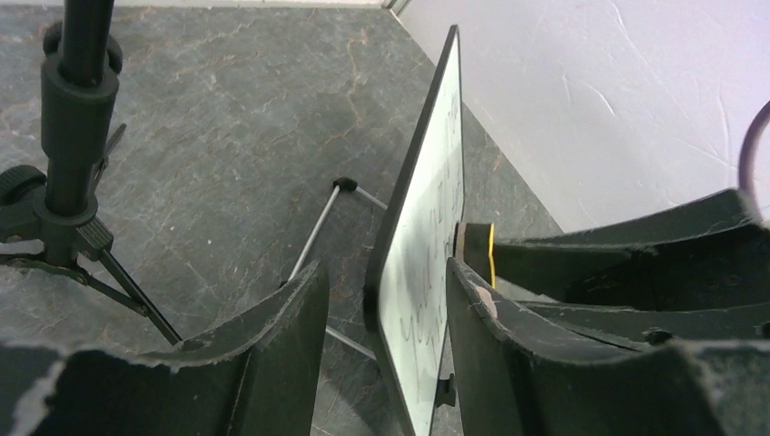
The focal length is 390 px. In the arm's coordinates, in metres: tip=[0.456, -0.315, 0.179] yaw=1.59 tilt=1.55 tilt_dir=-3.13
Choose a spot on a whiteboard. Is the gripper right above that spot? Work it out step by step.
Whiteboard: at (405, 291)
Spot straight below the gripper: (384, 269)
Offset right in the picture ≈ 0.028 m
Offset up in the picture ≈ 0.009 m (measured in the arm's xy plane; from this camera angle, the point appears below the landing spot)
Picture right, in the arm's axes = (cos(yaw), sin(yaw)) = (cos(1.59), sin(1.59)) = (-0.019, 1.000)
Picture up, in the arm's axes = (-sin(yaw), cos(yaw)) = (-1.000, -0.019)
Move = offset right * picture right + offset up * picture up = 0.028 * (-0.019, 1.000) + 0.009 * (-1.000, -0.019) = (-0.010, 0.028) m
New position = tip + move = (0.456, -0.315) + (-0.010, 0.028) = (0.446, -0.287) m
Length of the move = sqrt((-0.010)^2 + 0.028^2) = 0.030 m
Lined up (within 0.02 m)? 0.030 >= 0.02, so no
